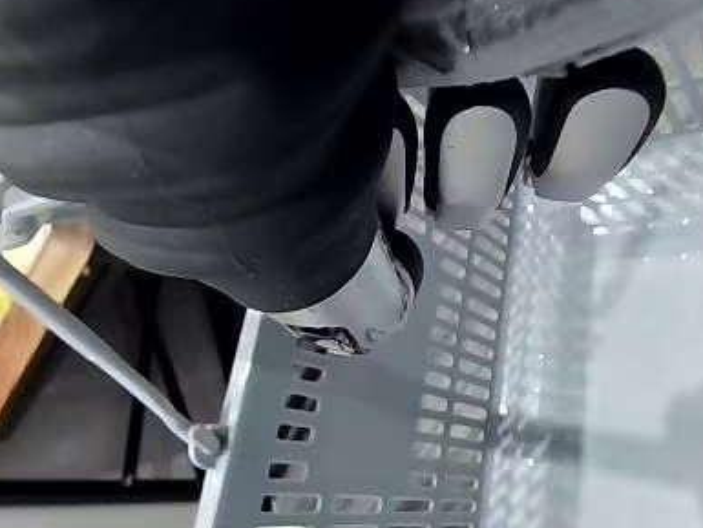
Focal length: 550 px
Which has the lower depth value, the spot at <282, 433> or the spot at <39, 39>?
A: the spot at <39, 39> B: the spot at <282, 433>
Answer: A
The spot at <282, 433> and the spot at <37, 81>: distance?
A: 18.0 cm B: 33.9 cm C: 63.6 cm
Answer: A
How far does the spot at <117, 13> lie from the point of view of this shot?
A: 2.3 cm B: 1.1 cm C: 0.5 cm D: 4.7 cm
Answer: D
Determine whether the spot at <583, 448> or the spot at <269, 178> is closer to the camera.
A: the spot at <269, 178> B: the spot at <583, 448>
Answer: A
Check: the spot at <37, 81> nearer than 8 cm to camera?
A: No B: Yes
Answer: B
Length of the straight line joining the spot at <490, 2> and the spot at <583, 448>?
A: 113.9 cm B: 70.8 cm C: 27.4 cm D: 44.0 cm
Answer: C
